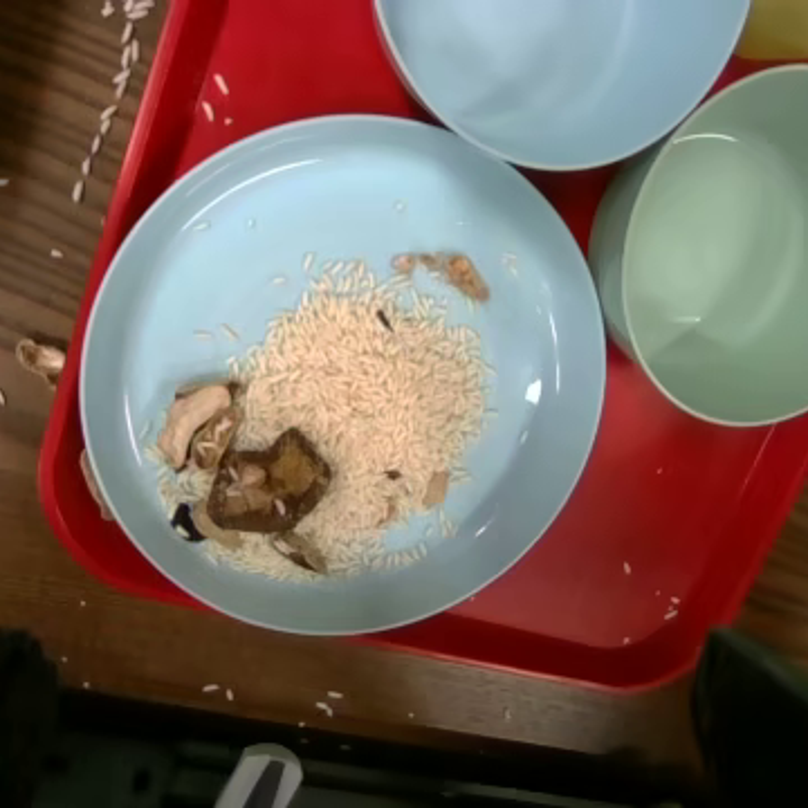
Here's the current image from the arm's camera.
The Euclidean distance from the gripper fingertips to the red tray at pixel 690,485 is 266 millimeters.
Considering the blue bowl at pixel 351,187 and the yellow cup, the one nearest the gripper tips turns out to be the blue bowl.
